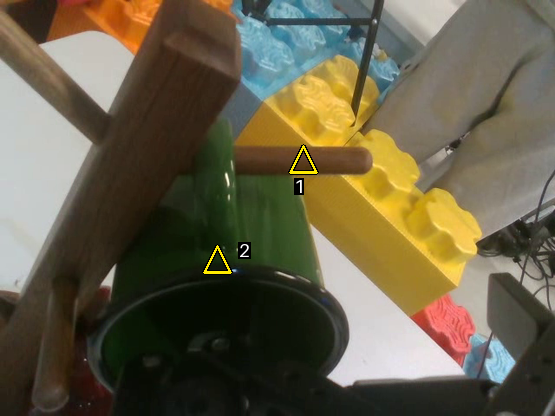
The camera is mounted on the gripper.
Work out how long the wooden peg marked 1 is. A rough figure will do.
It comes to about 0.04 meters.
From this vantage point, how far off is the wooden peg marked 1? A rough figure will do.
Roughly 0.17 meters from the viewpoint.
